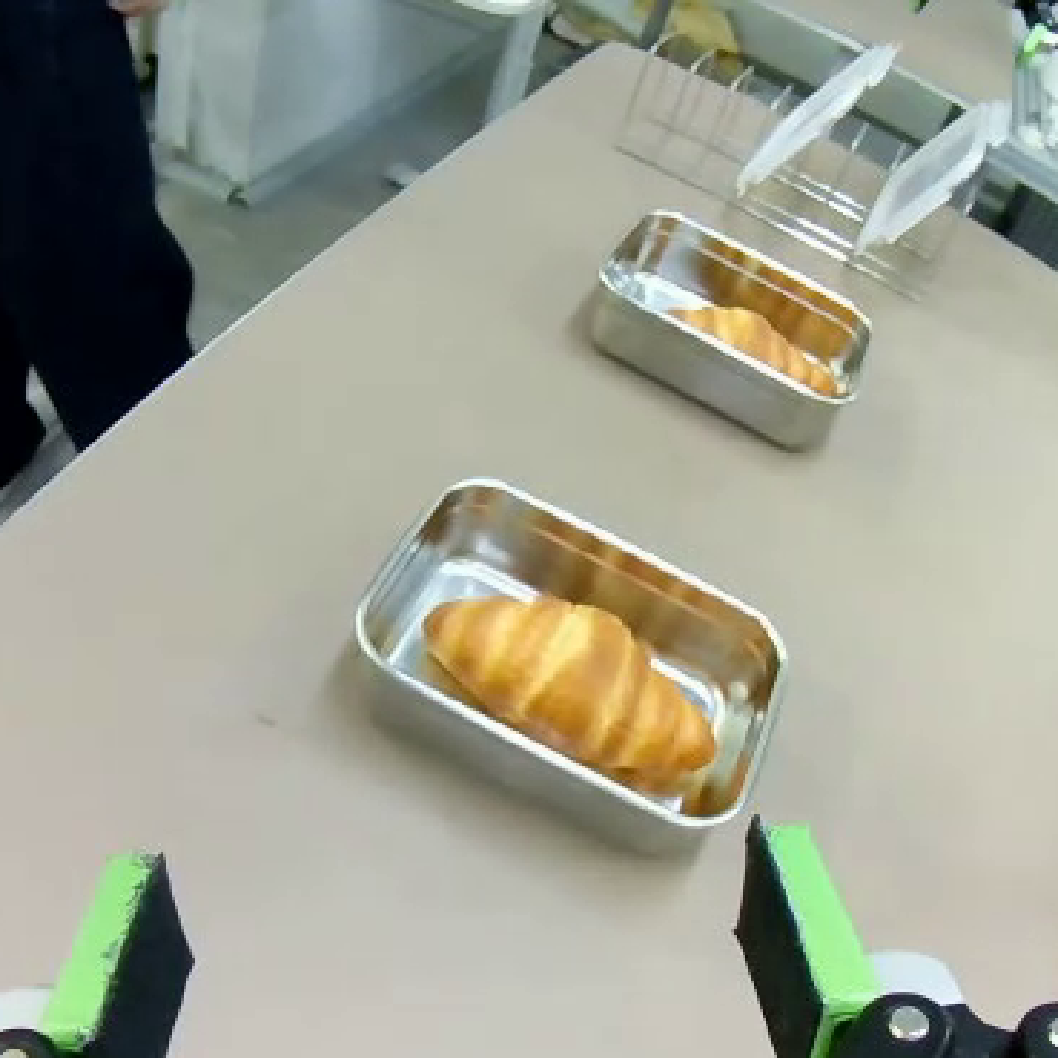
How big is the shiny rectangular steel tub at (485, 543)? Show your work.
True span ≈ 18.9 cm
Edge pixels: (383, 572), (762, 762)
Span in the image = sqrt((762 - 383)^2 + (762 - 572)^2) = 424 px
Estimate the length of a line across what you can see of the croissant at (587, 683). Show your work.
True span ≈ 14.3 cm
Edge pixels: (438, 608), (712, 746)
Span in the image = sqrt((712 - 438)^2 + (746 - 608)^2) = 307 px
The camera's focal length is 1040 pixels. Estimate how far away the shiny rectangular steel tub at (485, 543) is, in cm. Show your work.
Depth = focal length * true span / span in the image = 1040 * 18.9 / 424 = 46.4 cm
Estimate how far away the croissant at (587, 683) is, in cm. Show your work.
Depth = focal length * true span / span in the image = 1040 * 14.3 / 307 = 48.4 cm
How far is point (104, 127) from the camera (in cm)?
88.6
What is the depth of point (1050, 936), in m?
0.460
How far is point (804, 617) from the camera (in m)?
0.562
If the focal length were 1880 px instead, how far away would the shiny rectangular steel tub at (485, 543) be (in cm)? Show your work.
Depth = focal length * true span / span in the image = 1880 * 18.9 / 424 = 83.8 cm
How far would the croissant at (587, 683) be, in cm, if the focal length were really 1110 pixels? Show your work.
Depth = focal length * true span / span in the image = 1110 * 14.3 / 307 = 51.7 cm
